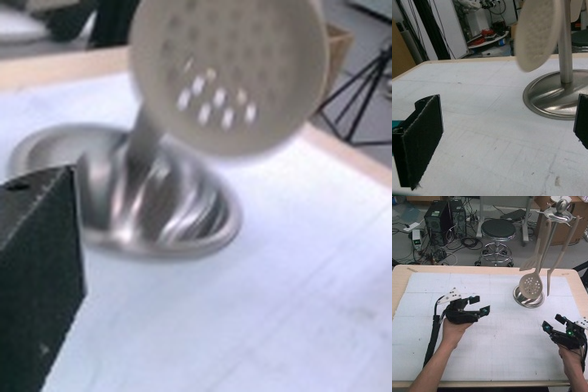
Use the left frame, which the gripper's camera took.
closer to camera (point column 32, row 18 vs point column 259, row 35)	Point column 259, row 35.
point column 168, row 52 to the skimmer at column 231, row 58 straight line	32 mm.
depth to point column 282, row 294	351 mm.
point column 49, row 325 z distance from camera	86 mm.
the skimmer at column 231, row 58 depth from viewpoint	306 mm.
